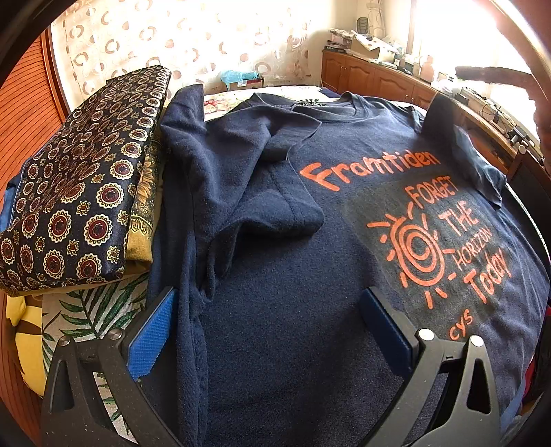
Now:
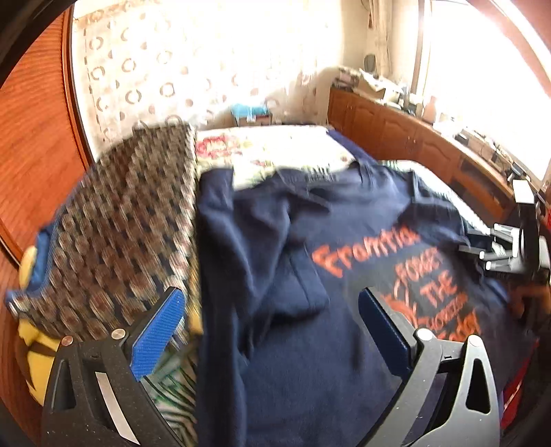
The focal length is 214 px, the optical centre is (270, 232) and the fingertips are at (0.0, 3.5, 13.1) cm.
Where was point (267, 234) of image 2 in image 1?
[241, 147]
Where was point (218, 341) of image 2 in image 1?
[172, 274]
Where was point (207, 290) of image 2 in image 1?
[164, 214]
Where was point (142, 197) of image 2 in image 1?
[103, 126]
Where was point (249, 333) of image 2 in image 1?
[210, 259]
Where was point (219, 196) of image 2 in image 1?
[187, 115]
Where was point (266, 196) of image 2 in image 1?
[241, 114]
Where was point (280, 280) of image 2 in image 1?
[256, 191]
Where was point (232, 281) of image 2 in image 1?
[193, 198]
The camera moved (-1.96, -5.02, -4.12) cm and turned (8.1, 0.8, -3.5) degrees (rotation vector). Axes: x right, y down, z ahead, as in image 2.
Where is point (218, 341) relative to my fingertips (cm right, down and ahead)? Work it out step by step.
Same point in image 1: (172, 274)
Lens distortion: large, but it has little effect on this depth
With the camera's turn undone = (172, 274) rotated by (-8.1, -0.8, 3.5) degrees = (161, 300)
Parallax in x = 161 - 218 = -57 px
Pixels from centre = 161 - 270 = -109 px
Depth = (focal length × move right - pixels from centre × move ahead) / parallax = (214 × (-1.96) - (-109) × (-4.12)) / (-57) = (-419.44 - 449.08) / (-57) = -868.52 / (-57) = 15.2 cm
Right of the camera ≈ -4.1 cm
Down from the camera ≈ 8.7 cm
Offset = (right, down, depth) - fingertips = (-4.1, 8.7, 15.2) - (0.0, 3.5, 13.1) = (-4.1, 5.2, 2.1) cm
Is that point where the fingertips would close? no
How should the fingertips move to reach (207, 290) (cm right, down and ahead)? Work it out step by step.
Same point in image 1: (164, 214)
Lens distortion: too large to triangulate
Depth ≈ 17.8 cm
Right of the camera ≈ -5.6 cm
Down from the camera ≈ 5.1 cm
Offset = (right, down, depth) - fingertips = (-5.6, 5.1, 17.8) - (0.0, 3.5, 13.1) = (-5.6, 1.6, 4.7) cm
Is that point where the fingertips would close? no
